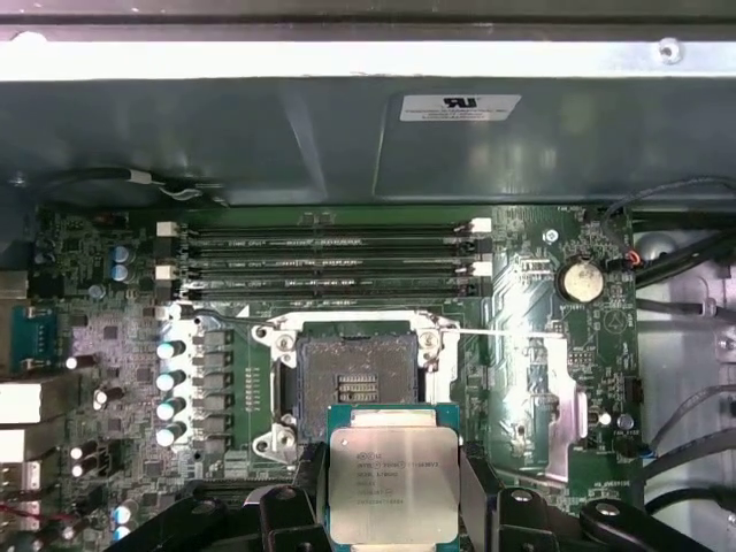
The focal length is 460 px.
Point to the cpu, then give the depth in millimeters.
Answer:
(395, 483), 149 millimeters

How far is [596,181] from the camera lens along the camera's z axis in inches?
7.73

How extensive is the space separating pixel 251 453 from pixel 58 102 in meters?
0.171

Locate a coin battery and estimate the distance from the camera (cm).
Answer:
(582, 281), 22.6 cm

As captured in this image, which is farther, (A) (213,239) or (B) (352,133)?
(A) (213,239)

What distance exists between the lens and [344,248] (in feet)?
0.746

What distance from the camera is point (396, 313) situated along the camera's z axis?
227 millimetres

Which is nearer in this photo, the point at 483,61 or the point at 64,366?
the point at 483,61

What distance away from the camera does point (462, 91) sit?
0.367ft

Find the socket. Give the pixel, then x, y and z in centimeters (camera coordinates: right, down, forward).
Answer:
[351, 374], at (-0.7, 4.5, 22.4)

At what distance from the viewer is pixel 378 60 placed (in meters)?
0.081

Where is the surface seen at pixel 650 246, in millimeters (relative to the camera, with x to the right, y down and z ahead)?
(157, -20, 250)

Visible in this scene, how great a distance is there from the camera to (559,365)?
7.12 inches

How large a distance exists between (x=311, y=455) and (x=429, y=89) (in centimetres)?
11.1

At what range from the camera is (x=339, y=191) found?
0.211 m

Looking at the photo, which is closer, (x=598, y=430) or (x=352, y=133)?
(x=352, y=133)

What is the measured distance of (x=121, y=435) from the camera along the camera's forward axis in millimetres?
224

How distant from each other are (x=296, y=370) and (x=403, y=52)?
0.171m

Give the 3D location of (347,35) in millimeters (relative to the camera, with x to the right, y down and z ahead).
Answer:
(-3, -44, 81)

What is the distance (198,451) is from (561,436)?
0.550 feet
